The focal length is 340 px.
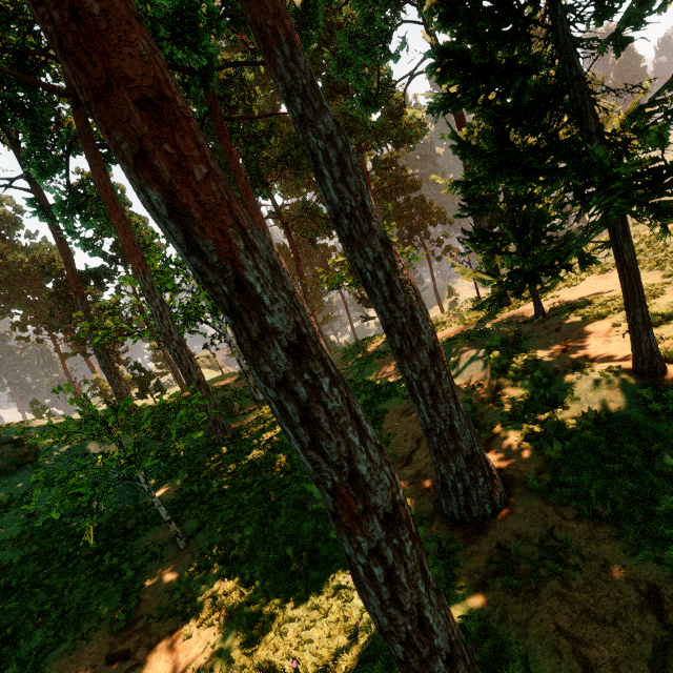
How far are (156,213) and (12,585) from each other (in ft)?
41.9

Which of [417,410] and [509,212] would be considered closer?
[417,410]

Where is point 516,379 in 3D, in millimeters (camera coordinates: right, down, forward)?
(5472, 1292, 10211)

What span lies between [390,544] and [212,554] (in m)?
8.21

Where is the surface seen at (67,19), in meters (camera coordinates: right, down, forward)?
(-1.23, -1.45, 1.54)

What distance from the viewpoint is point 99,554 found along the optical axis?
10.3 meters

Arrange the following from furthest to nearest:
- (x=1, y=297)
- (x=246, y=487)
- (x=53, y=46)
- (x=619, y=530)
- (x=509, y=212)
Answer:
(x=1, y=297), (x=509, y=212), (x=246, y=487), (x=619, y=530), (x=53, y=46)

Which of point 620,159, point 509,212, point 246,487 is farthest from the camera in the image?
point 509,212

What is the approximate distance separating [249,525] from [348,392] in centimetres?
922

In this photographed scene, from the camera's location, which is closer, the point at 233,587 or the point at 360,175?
the point at 360,175

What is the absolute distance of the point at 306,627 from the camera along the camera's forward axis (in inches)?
234

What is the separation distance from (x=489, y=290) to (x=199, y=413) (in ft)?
113

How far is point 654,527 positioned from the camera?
15.9 feet

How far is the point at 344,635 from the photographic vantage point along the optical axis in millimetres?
5469

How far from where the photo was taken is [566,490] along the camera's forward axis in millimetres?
6051

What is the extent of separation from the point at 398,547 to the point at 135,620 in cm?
899

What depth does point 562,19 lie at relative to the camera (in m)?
6.14

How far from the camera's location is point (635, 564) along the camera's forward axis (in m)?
4.60

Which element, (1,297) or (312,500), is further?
(1,297)

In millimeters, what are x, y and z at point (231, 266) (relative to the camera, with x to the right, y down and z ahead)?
(-585, -391, 1880)

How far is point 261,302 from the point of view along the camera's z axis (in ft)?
6.42

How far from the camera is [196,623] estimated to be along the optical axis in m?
7.11

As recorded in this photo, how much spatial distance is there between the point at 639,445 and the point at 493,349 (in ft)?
21.0
